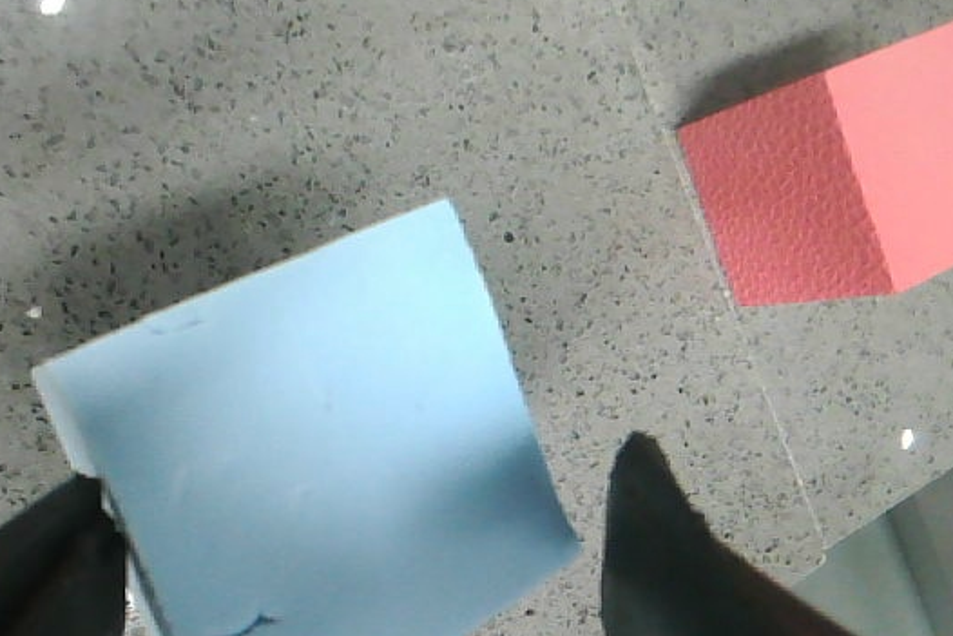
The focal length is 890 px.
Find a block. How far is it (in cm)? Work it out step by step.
Pixel: (830, 180)
Edge pixels: (818, 75), (899, 290)
Span in pixels = √((899 − 818)² + (290 − 75)²) = 230 px
True span ≈ 5.8 cm
Depth = focal length × true span ÷ span in pixels = 890 × 5.8 ÷ 230 = 22.4 cm
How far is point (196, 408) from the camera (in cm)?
11.6
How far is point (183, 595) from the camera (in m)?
0.12
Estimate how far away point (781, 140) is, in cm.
24.1
